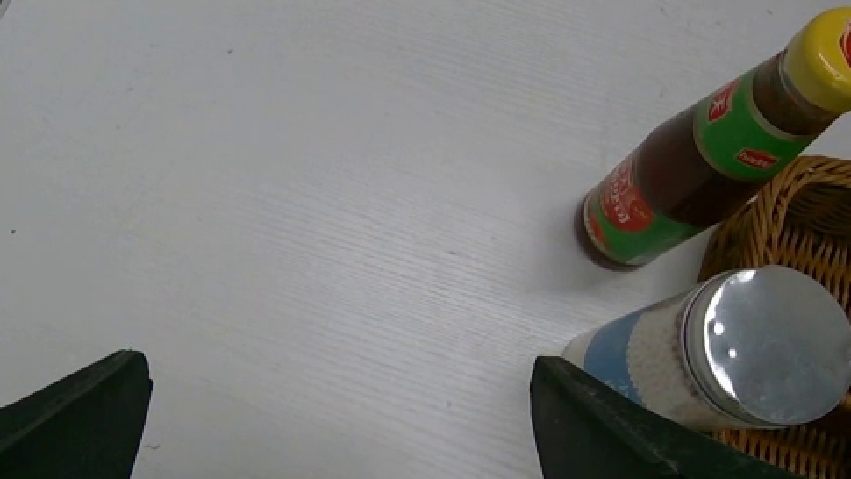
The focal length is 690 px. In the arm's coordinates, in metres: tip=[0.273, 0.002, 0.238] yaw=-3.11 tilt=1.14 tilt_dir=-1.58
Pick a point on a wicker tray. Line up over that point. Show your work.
Wicker tray: pixel (848, 223)
Where the gripper would land: (314, 432)
Gap right in the image ≈ 0.299 m
Gap up in the image ≈ 0.116 m
Image right, in the arm's axes = (cos(yaw), sin(yaw)) = (cos(-3.11), sin(-3.11)) = (-1.000, -0.032)
Image up, in the arm's axes = (-sin(yaw), cos(yaw)) = (0.032, -1.000)
Move = gap right × image right + gap up × image up = 0.299 × (-1.000, -0.032) + 0.116 × (0.032, -1.000) = (-0.295, -0.126) m
Goal = tip + move = (0.273, 0.002) + (-0.295, -0.126) = (-0.022, -0.124) m
Length of the move = √((-0.295)² + (-0.126)²) = 0.321 m
Lined up already (within 0.02 m)? 0.321 ≥ 0.02, so no
